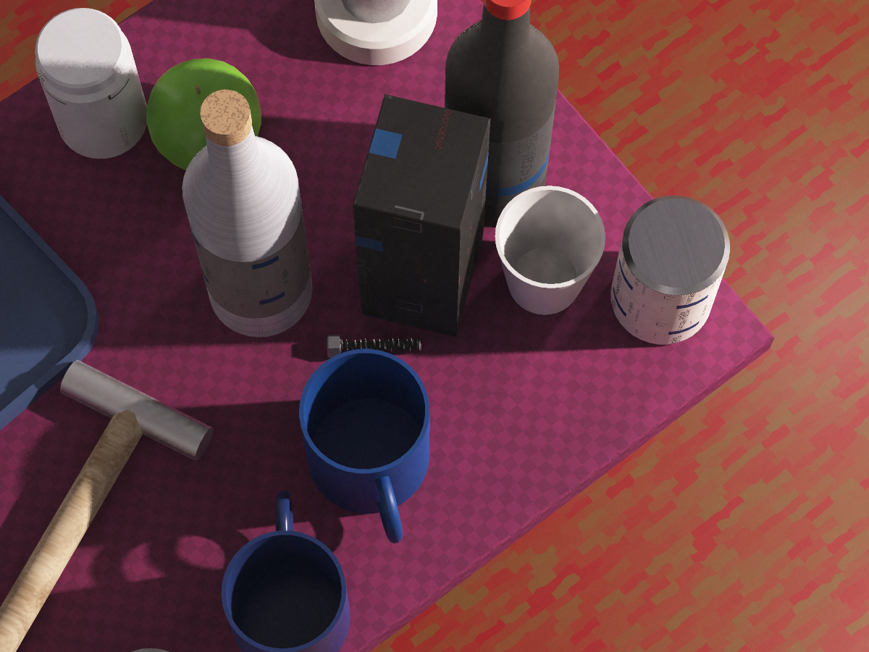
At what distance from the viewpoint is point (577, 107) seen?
8.679 ft

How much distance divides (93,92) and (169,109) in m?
0.062

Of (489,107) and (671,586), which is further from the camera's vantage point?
(671,586)

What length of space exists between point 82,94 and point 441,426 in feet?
1.133

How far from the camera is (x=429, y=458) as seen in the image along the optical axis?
1565 mm

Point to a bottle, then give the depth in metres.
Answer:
(508, 93), 1.440 metres

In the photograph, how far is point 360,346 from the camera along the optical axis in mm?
1589

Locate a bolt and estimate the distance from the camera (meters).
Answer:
(377, 344), 1.588 meters

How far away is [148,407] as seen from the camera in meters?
1.557

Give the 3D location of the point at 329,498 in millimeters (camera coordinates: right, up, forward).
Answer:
(-74, -122, 1557)

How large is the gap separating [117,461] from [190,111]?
10.05 inches

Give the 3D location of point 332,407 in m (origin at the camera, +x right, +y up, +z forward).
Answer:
(-0.073, -0.058, 1.574)

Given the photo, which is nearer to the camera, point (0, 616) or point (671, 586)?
point (0, 616)

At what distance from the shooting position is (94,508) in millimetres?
1539

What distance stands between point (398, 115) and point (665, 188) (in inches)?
47.68

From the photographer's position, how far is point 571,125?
5.448 ft

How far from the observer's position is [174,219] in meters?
1.634

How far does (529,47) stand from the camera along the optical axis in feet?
4.671

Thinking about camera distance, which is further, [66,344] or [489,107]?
[66,344]
